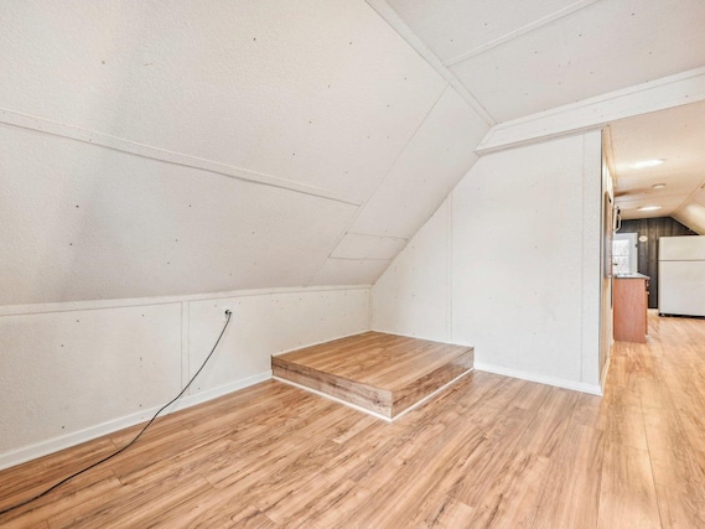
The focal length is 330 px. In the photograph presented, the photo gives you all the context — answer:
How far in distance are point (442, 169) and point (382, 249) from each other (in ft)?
3.30

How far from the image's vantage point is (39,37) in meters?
1.02

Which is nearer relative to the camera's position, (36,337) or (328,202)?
(36,337)

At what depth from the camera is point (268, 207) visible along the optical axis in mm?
2169

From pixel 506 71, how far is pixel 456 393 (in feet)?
7.64

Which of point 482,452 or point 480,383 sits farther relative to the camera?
point 480,383

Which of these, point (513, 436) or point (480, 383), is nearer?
point (513, 436)

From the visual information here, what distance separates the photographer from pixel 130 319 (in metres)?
2.05

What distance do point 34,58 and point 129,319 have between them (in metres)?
1.48

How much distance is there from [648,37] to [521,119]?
977 mm

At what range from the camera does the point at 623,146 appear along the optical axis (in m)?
2.94

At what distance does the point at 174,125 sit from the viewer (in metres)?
1.45

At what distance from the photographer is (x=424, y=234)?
3.58 meters

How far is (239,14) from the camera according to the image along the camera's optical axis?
129 cm

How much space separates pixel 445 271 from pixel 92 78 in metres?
3.06

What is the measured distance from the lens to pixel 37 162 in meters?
1.27

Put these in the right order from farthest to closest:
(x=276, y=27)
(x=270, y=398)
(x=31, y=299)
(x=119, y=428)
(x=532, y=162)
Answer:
(x=532, y=162)
(x=270, y=398)
(x=119, y=428)
(x=31, y=299)
(x=276, y=27)

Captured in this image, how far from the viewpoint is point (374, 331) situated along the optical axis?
4.05 metres

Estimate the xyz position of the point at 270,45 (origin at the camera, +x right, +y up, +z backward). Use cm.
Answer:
(-36, 97, -143)

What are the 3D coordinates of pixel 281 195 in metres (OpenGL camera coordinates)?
(-0.47, 0.46, -2.16)

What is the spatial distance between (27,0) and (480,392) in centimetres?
321

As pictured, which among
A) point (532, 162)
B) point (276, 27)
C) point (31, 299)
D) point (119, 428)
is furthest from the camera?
point (532, 162)

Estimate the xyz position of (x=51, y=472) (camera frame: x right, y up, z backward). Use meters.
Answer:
(-1.51, -1.04, -1.58)
